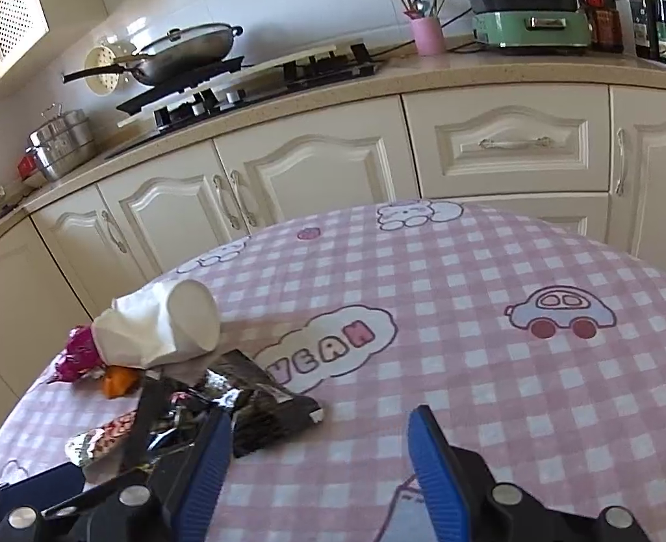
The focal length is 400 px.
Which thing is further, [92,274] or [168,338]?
[92,274]

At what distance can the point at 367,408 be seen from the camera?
0.633 feet

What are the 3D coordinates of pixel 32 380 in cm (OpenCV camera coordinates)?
(-98.4, 33.0, 100.6)

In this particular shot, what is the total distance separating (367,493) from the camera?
15.3 cm

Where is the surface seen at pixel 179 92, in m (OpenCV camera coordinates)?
(-0.403, -0.488, 0.946)

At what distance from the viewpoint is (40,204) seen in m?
1.014

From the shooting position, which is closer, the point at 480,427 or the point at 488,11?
the point at 480,427

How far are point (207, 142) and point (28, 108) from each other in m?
1.478

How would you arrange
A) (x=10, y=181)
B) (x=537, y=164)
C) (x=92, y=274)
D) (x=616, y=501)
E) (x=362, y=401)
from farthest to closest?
1. (x=10, y=181)
2. (x=92, y=274)
3. (x=537, y=164)
4. (x=362, y=401)
5. (x=616, y=501)

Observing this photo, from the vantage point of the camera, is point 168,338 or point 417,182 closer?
point 168,338

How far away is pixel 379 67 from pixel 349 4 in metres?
0.417

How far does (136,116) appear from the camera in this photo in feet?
3.200

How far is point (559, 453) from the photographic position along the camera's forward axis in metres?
0.141

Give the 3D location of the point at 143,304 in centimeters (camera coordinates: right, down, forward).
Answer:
(-13.8, 2.2, 26.9)

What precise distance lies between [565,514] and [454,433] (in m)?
0.102

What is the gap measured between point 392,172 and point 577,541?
749mm

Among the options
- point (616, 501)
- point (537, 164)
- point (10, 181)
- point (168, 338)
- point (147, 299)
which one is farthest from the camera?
point (10, 181)

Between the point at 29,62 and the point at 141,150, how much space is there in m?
0.990

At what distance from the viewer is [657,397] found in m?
0.142

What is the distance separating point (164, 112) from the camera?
100.8 cm

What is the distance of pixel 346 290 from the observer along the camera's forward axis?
0.282m

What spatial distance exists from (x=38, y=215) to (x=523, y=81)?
1.380m

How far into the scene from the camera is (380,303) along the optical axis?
26.0cm
